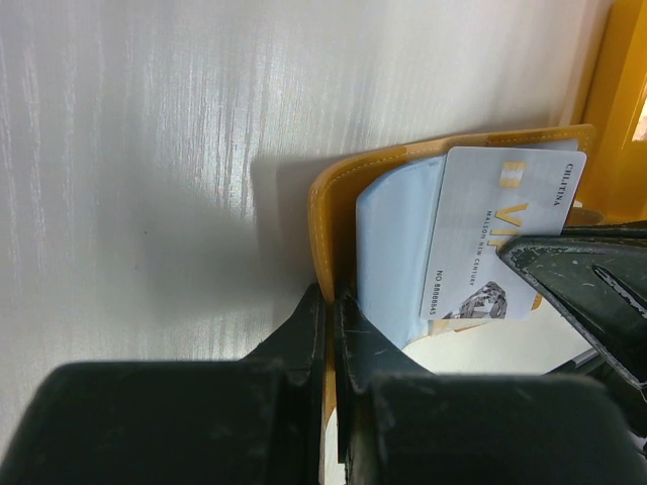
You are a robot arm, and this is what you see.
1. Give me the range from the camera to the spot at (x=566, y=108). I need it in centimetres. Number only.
19.8
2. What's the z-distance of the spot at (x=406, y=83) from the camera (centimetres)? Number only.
13.3
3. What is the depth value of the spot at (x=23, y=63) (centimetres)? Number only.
7.7
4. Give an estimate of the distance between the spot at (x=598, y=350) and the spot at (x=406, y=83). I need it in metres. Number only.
0.142
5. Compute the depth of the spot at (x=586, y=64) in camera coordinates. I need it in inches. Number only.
7.6
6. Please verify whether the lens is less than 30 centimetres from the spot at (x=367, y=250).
Yes
